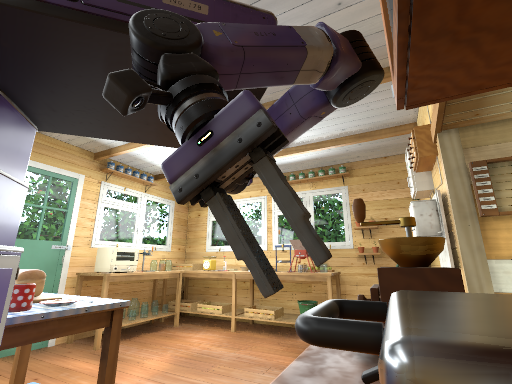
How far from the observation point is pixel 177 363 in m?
2.497

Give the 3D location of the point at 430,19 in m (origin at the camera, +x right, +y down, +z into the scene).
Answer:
(0.284, -0.281, 0.429)

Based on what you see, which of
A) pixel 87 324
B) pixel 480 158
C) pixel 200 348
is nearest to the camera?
pixel 87 324

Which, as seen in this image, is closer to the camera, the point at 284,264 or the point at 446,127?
the point at 446,127

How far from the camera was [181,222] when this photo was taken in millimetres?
5119

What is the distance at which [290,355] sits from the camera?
2.715m

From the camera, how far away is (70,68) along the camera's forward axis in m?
0.557

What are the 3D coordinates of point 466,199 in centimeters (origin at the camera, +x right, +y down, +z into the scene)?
(137.4, 4.9, 172.1)

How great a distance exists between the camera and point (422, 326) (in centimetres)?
10.9

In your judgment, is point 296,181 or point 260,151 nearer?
point 260,151

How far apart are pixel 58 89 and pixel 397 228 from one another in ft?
12.636

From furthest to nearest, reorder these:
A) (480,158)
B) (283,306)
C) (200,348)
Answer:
(283,306) → (200,348) → (480,158)

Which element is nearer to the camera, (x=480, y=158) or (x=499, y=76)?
(x=499, y=76)

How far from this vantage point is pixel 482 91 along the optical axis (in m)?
0.608

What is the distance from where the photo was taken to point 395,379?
9.0cm

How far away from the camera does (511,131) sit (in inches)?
67.10

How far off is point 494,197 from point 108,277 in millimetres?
3638

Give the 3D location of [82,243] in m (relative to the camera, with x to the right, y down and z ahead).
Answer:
(-2.265, 0.672, 3.442)

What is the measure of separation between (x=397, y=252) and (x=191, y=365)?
8.611ft

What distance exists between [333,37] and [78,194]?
3936mm

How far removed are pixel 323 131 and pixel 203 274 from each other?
107.88 inches

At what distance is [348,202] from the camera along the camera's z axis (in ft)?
12.871

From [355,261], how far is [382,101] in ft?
7.194
